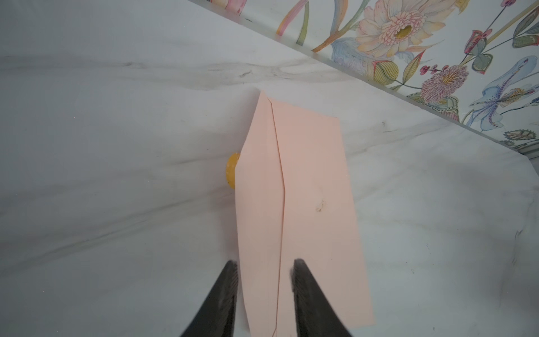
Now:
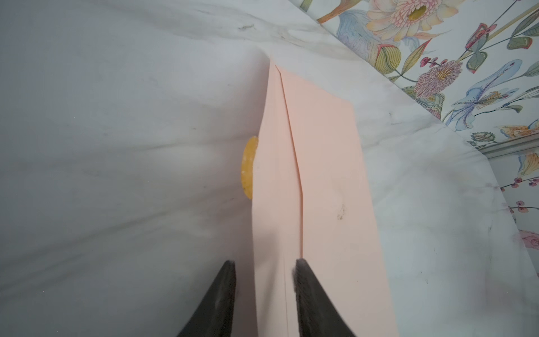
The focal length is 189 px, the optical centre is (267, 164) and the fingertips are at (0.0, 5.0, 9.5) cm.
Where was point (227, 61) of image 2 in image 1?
[230, 101]
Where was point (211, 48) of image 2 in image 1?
[217, 94]
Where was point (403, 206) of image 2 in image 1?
[393, 205]
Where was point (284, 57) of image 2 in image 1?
[277, 90]
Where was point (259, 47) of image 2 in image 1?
[255, 86]
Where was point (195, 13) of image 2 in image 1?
[208, 72]
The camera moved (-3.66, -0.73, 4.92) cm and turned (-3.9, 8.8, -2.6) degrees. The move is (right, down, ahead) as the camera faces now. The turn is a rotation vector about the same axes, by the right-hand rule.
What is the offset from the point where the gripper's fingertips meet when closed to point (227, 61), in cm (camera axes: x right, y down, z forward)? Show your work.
Match in image 1: (230, 101)
Lens distortion: small
Corrected for the turn = (230, 101) rotated by (3.9, -8.8, 2.6) degrees = (201, 81)
Disparity in x = 201 − 227 = -26 px
Pixels from centre = 201 − 267 = -66 px
Depth = (focal length × move right − pixels from centre × move ahead) / disparity = (189 × (-3.66) − (-66) × 4.92) / (-26) = (-691.74 − (-324.72)) / (-26) = -367.02 / (-26) = 14.1 cm
Right of the camera ≈ -2.9 cm
Down from the camera ≈ -7.2 cm
Offset = (right, down, depth) − fingertips = (-2.9, -7.2, 14.1) − (0.0, 5.0, 9.5) = (-2.9, -12.2, 4.6) cm
If I closed now, would that point be between the fingertips? no
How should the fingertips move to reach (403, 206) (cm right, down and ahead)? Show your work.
Match in image 1: (393, 205)
Lens distortion: small
Corrected for the turn = (393, 205) rotated by (3.9, -8.8, 2.6) degrees = (352, 193)
Disparity in x = 352 − 403 = -51 px
Pixels from centre = 352 − 267 = 85 px
Depth = (focal length × move right − pixels from centre × move ahead) / disparity = (189 × (-3.66) − 85 × 4.92) / (-51) = (-691.74 − 418.2) / (-51) = -1109.94 / (-51) = 21.8 cm
Right of the camera ≈ 15.7 cm
Down from the camera ≈ 4.6 cm
Offset = (right, down, depth) − fingertips = (15.7, 4.6, 21.8) − (0.0, 5.0, 9.5) = (15.7, -0.4, 12.3) cm
If I closed now, would that point be between the fingertips? no
